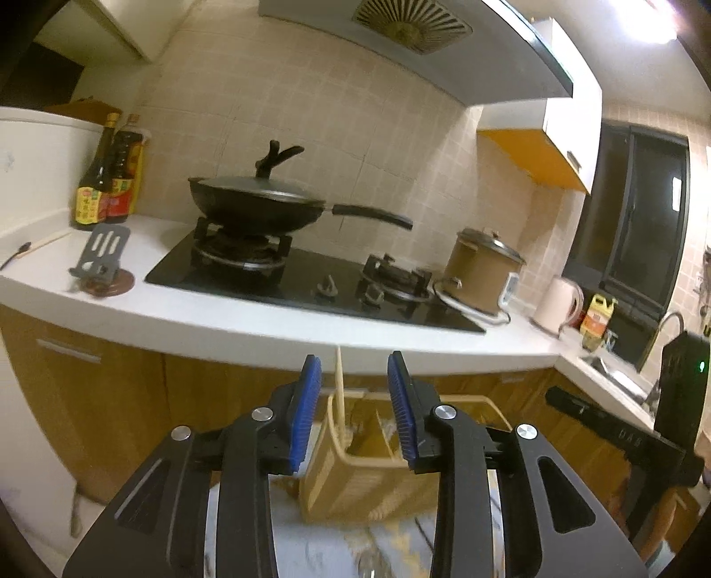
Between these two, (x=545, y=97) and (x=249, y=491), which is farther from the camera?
(x=545, y=97)

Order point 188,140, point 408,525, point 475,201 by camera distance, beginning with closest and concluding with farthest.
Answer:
1. point 408,525
2. point 188,140
3. point 475,201

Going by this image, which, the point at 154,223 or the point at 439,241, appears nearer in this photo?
the point at 154,223

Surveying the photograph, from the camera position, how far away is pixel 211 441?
0.206 ft

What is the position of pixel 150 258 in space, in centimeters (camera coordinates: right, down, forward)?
(-36.5, -6.4, 38.5)

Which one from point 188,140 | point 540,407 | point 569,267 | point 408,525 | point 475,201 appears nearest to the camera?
point 408,525

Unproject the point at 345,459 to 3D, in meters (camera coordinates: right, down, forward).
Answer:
(-0.006, 0.108, 0.157)

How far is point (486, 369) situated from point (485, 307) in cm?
34.5

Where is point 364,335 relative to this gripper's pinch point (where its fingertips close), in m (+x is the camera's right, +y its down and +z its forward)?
(0.014, 0.026, 0.279)

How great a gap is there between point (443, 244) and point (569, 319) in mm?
639

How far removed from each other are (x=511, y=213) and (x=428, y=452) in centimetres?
142.8

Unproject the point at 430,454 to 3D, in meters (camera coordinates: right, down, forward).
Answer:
(0.020, 0.043, 0.063)

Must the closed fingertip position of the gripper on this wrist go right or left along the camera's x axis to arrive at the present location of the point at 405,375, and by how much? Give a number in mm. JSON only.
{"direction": "right", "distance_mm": 19}

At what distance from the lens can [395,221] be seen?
0.56m

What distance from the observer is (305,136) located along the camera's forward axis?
0.75 metres

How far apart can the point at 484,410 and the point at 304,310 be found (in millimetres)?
295

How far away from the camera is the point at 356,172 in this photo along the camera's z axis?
853 millimetres

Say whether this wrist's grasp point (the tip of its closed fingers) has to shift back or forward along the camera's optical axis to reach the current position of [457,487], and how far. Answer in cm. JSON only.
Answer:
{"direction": "back", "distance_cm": 8.2}

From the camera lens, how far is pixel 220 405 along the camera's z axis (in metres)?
0.35

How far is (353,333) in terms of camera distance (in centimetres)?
40.6

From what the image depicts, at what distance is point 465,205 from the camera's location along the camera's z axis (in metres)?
1.06

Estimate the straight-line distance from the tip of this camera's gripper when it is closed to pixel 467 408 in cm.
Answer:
19.0

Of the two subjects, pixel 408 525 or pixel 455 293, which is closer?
pixel 408 525

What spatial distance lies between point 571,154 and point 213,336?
4.165 feet

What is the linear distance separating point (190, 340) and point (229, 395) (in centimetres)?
11.3

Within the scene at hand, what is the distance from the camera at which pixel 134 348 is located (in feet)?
0.88

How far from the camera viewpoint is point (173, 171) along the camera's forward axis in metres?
0.64
